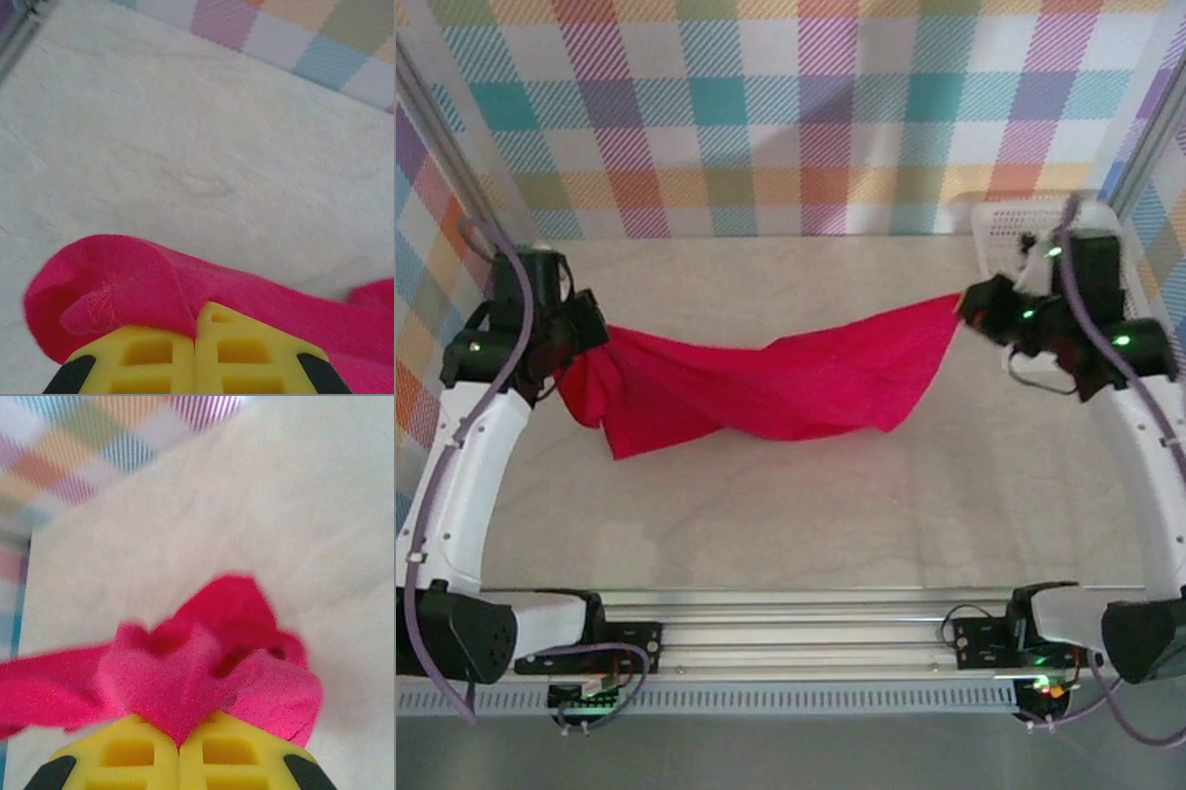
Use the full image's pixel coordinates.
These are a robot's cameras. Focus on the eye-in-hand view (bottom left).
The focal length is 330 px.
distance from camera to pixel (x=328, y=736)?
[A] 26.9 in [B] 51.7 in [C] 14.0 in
[C]
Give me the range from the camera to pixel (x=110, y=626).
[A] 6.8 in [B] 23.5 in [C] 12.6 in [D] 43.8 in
[B]
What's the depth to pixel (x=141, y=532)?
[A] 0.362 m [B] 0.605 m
[B]
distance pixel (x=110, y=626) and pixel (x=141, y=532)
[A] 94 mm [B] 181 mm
[B]
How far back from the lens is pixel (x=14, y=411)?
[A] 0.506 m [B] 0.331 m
[A]
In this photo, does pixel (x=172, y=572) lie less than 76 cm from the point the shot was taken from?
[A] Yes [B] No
[A]
